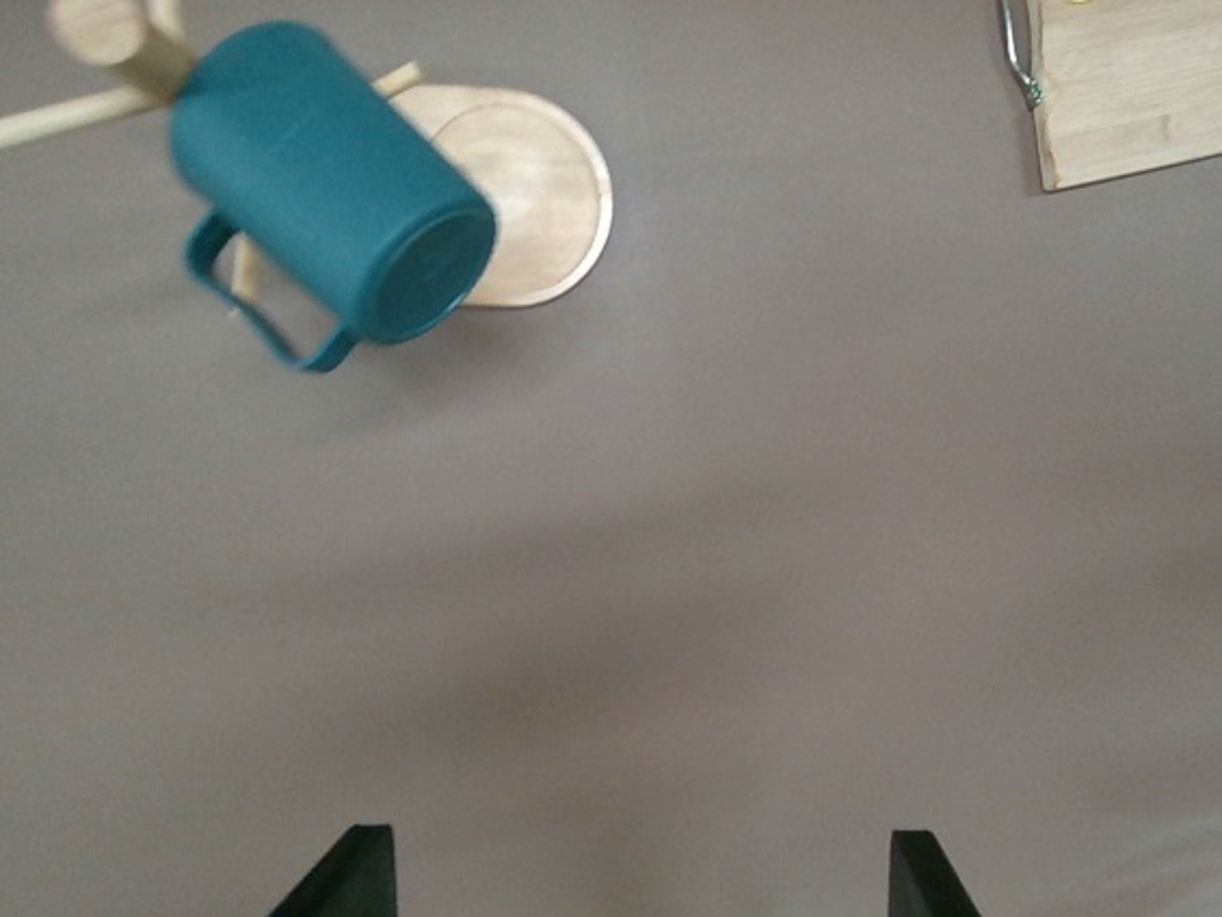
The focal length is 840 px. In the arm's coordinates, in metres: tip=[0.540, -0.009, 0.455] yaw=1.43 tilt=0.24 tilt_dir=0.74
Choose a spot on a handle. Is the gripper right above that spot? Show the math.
Handle: at (213, 232)
Spot straight below the gripper: (564, 466)
Error right in the image ~ -0.142 m
Error up in the image ~ 0.139 m
Image right, in the arm's axes = (cos(yaw), sin(yaw)) = (cos(1.43), sin(1.43)) = (0.140, 0.990)
Image up, in the arm's axes = (-sin(yaw), cos(yaw)) = (-0.990, 0.140)
Move = error right * image right + error up * image up = -0.142 * (0.140, 0.990) + 0.139 * (-0.990, 0.140) = (-0.157, -0.121) m
Goal = tip + move = (0.540, -0.009) + (-0.157, -0.121) = (0.383, -0.130) m
Distance to move = sqrt((-0.157)**2 + (-0.121)**2) = 0.198 m
Lined up (within 0.02 m)? 0.198 >= 0.02, so no
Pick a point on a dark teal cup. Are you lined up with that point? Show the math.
Dark teal cup: at (306, 163)
Spot straight below the gripper: (564, 466)
Error right in the image ~ -0.093 m
Error up in the image ~ 0.158 m
Image right, in the arm's axes = (cos(yaw), sin(yaw)) = (cos(1.43), sin(1.43)) = (0.140, 0.990)
Image up, in the arm's axes = (-sin(yaw), cos(yaw)) = (-0.990, 0.140)
Move = error right * image right + error up * image up = -0.093 * (0.140, 0.990) + 0.158 * (-0.990, 0.140) = (-0.169, -0.070) m
Goal = tip + move = (0.540, -0.009) + (-0.169, -0.070) = (0.371, -0.079) m
Distance to move = sqrt((-0.169)**2 + (-0.070)**2) = 0.183 m
Lined up (within 0.02 m)? 0.183 >= 0.02, so no
